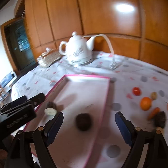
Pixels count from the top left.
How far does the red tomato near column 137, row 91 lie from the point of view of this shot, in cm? 20.9 centimetres
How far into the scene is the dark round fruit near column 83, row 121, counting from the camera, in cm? 16.2 centimetres
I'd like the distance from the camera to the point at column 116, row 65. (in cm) 35.3 centimetres
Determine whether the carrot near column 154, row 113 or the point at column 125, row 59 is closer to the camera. The carrot near column 154, row 113
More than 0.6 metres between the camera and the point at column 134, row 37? No
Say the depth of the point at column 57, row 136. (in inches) 6.3 inches
